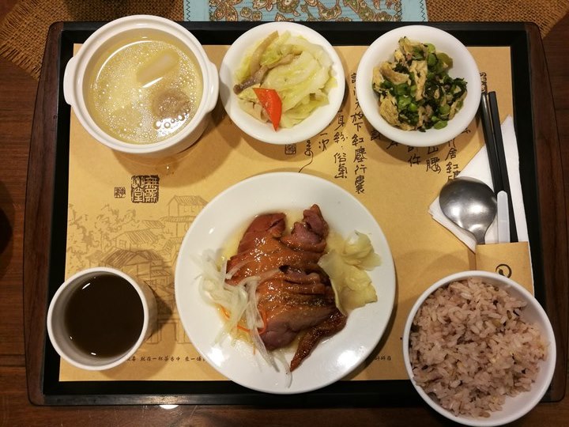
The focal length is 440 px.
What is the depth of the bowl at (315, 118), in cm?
38.7
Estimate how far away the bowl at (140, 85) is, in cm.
37.1
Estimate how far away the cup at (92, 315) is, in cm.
36.1
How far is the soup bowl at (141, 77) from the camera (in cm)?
37.1
